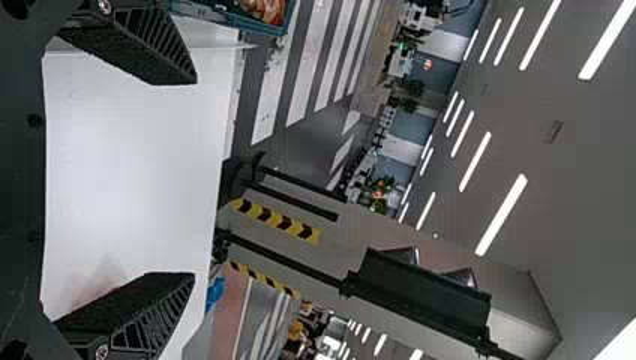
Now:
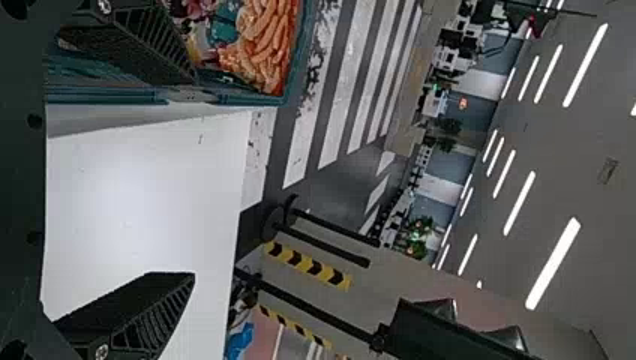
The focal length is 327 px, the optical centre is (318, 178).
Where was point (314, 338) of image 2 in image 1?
[283, 288]
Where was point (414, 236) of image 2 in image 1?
[377, 194]
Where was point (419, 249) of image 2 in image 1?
[381, 207]
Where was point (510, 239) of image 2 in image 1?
[465, 195]
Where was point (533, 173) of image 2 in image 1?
[489, 133]
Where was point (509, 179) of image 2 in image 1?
[466, 139]
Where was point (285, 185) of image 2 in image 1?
[254, 141]
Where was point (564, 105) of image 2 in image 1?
[521, 68]
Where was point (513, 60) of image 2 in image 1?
[477, 22]
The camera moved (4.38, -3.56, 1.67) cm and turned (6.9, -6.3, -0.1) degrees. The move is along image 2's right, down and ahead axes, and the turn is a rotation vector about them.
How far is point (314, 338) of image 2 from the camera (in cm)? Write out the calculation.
Same point in image 1: (283, 288)
Lens distortion: small
Corrected for the turn = (283, 288) rotated by (-6.9, 6.3, 0.1) degrees = (318, 333)
Disparity in y = 333 - 338 = -5 px, too small to triangulate
Depth ≈ 279.7 cm
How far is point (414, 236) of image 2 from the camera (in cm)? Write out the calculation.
Same point in image 1: (377, 194)
Lens distortion: small
Corrected for the turn = (377, 194) rotated by (-6.9, 6.3, 0.1) degrees = (416, 235)
Disparity in x = 416 - 414 = 2 px, too small to triangulate
Depth ≈ 1091.9 cm
